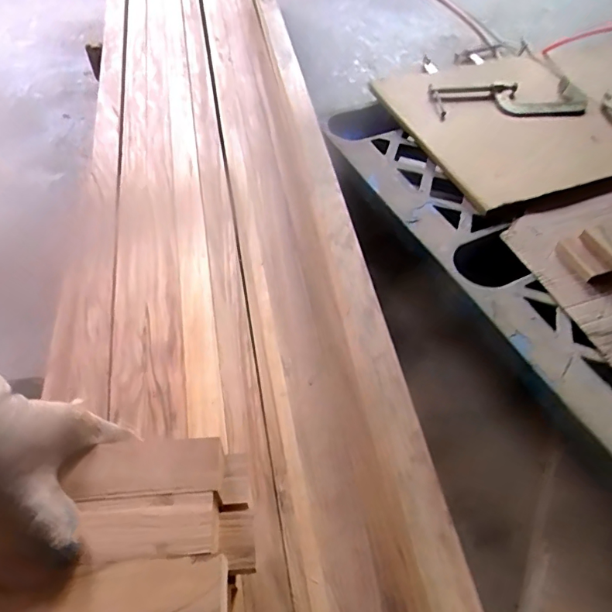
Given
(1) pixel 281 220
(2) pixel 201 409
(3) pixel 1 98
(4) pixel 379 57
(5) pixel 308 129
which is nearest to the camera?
(2) pixel 201 409

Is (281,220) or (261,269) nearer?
(261,269)

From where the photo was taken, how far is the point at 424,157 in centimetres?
91.7

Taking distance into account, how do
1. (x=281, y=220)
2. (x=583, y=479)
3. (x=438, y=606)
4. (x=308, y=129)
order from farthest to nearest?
(x=308, y=129)
(x=281, y=220)
(x=583, y=479)
(x=438, y=606)

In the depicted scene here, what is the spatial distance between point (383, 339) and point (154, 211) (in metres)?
0.42

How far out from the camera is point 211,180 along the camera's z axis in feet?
2.53

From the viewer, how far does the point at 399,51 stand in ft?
4.31

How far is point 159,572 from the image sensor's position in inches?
12.51

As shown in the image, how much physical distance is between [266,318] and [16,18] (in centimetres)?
154.2

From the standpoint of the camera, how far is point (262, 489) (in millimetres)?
475

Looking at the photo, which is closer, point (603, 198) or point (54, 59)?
point (603, 198)

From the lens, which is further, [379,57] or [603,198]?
[379,57]

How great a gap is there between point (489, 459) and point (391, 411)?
28.5 cm

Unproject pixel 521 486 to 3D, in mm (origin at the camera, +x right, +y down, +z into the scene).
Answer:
(306, 256, 637)

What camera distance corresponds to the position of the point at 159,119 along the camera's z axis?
84.2 cm

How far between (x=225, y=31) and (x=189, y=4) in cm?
17.0

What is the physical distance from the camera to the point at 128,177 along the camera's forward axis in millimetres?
750

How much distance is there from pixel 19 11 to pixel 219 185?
4.312 ft

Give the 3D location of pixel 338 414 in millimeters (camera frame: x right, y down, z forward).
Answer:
(37, 124, 514)

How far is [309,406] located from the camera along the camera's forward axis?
1.747 ft

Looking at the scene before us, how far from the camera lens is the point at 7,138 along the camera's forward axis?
1100mm

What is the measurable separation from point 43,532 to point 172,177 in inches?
22.97

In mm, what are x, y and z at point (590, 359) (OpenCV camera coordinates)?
(400, 76, 633)
